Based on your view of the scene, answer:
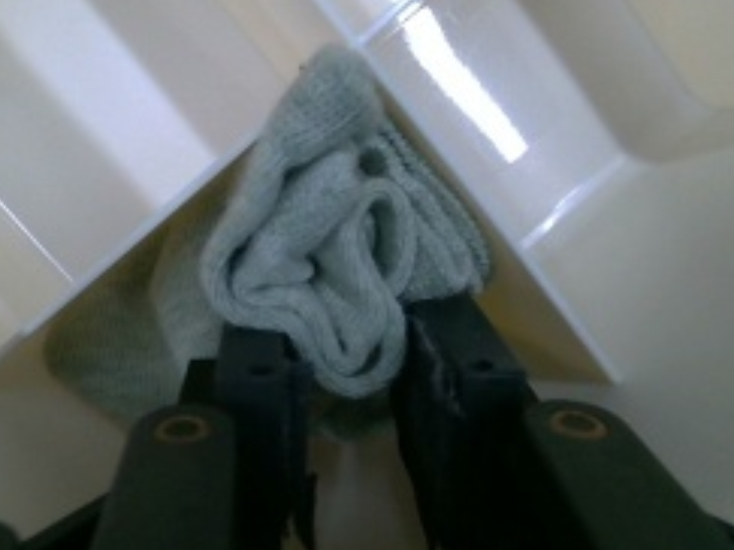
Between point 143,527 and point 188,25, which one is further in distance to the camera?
point 188,25

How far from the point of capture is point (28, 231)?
118 millimetres

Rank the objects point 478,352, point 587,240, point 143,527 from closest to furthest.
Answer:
point 143,527
point 478,352
point 587,240

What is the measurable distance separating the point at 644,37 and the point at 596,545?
0.12m

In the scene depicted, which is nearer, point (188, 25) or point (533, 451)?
point (533, 451)

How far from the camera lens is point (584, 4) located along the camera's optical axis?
137mm

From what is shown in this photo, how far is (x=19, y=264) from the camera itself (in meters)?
0.12

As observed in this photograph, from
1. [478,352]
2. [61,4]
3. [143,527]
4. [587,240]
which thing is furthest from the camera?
[587,240]

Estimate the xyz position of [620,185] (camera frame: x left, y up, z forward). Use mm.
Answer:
(-51, 18, 141)

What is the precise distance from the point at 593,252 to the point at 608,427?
71mm

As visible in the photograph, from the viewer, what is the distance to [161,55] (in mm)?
120

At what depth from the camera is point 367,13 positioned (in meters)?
0.13

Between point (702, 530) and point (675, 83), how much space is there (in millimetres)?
110

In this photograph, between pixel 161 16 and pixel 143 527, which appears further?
pixel 161 16

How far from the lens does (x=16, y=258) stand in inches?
4.63

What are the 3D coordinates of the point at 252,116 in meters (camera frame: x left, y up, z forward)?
(0.022, 0.031, 0.125)

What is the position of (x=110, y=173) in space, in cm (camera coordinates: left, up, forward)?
(4.9, 1.9, 12.0)

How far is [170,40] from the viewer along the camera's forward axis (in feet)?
0.39

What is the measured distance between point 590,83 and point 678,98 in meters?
0.02

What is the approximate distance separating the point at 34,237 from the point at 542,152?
0.10 metres

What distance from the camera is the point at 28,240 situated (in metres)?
0.12

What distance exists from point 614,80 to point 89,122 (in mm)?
105

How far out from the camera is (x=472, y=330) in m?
0.08
